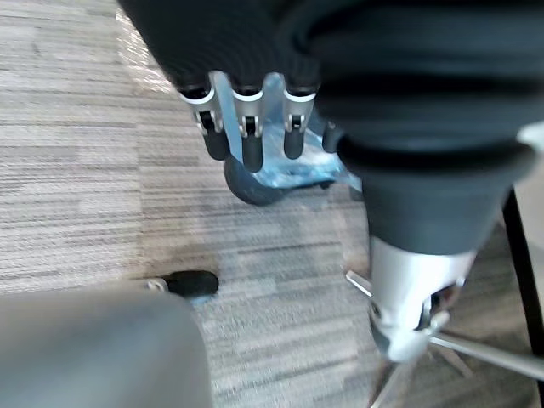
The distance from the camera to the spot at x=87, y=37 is 0.572 m.
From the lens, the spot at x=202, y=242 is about 0.572 m away.
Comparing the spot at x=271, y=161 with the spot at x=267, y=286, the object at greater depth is the spot at x=267, y=286.
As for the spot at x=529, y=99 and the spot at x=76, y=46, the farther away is the spot at x=76, y=46.
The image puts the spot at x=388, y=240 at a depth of 0.088 m.
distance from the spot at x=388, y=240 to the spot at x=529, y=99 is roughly 0.052 m
